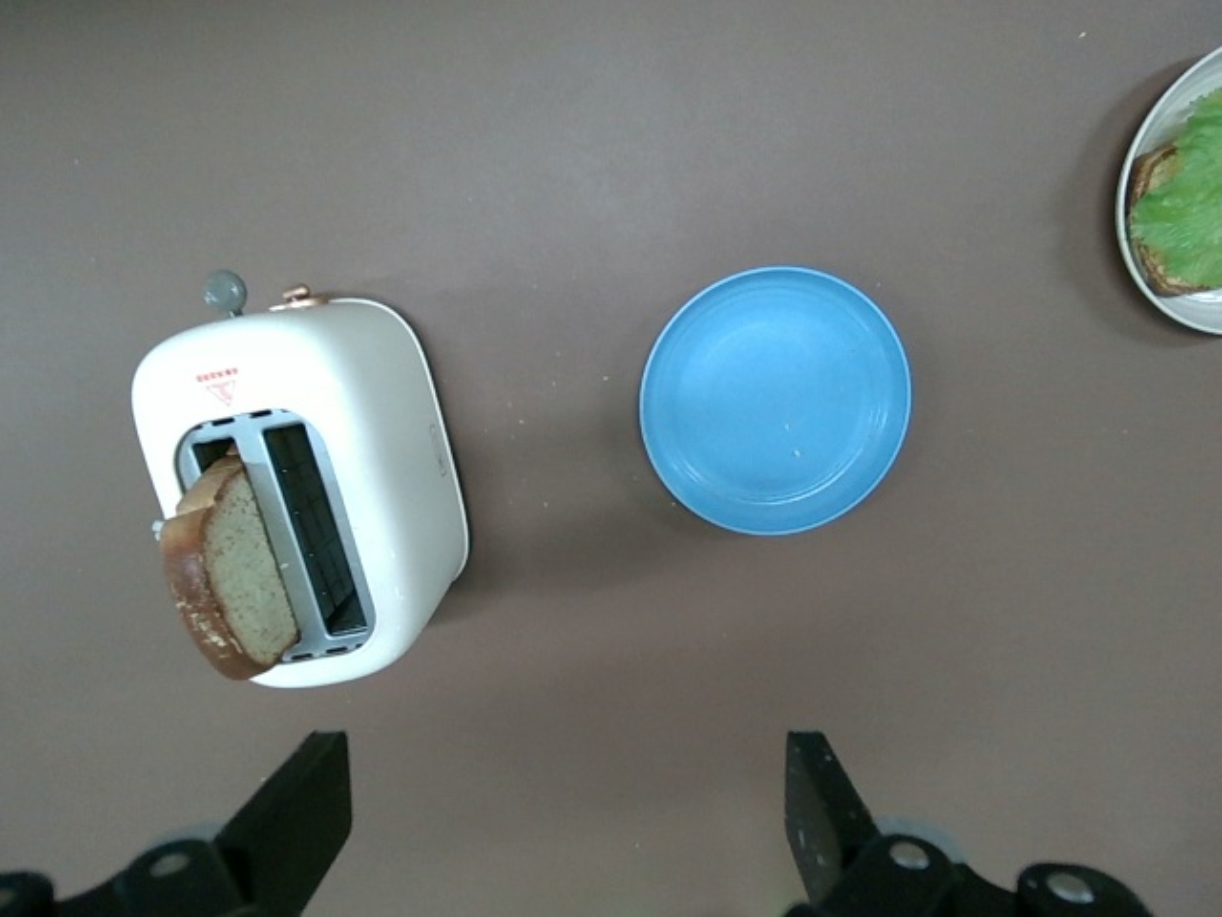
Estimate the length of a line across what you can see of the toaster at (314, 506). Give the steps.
Actual span ≈ 21.8 cm
Edges: (256, 313), (365, 676)
Span in pixels = √((365 − 256)² + (676 − 313)²) = 379 px
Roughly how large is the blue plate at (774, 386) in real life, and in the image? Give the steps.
Actual span ≈ 19.7 cm
Edges: (640, 401), (909, 401)
Span in pixels = 909 − 640 = 269 px
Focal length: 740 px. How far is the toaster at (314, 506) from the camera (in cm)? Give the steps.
Distance = focal length × actual span / span in pixels = 740 × 21.8 / 379 = 42.6 cm
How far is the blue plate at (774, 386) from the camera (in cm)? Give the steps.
Distance = focal length × actual span / span in pixels = 740 × 19.7 / 269 = 54.2 cm
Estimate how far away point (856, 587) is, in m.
0.599
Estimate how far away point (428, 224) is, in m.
0.531
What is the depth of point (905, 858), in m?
0.102
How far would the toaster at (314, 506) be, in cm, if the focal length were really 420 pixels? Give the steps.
Distance = focal length × actual span / span in pixels = 420 × 21.8 / 379 = 24.2 cm
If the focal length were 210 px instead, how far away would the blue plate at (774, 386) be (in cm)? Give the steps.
Distance = focal length × actual span / span in pixels = 210 × 19.7 / 269 = 15.4 cm
